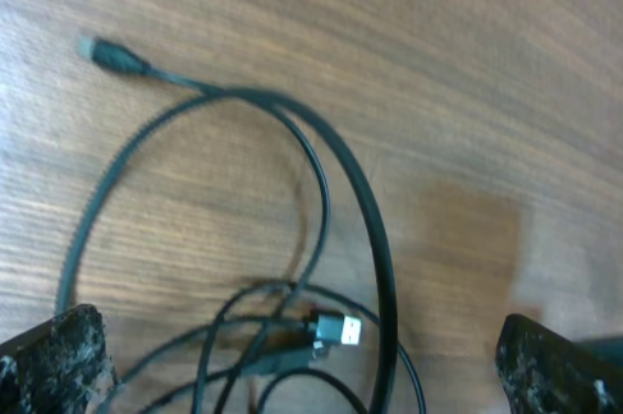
Determine the displacement, expressed in the gripper frame, that brings the fingertips to the small plug at (110, 55). Answer: Head 3.0 in to the left, 1.8 in up and 3.9 in forward.
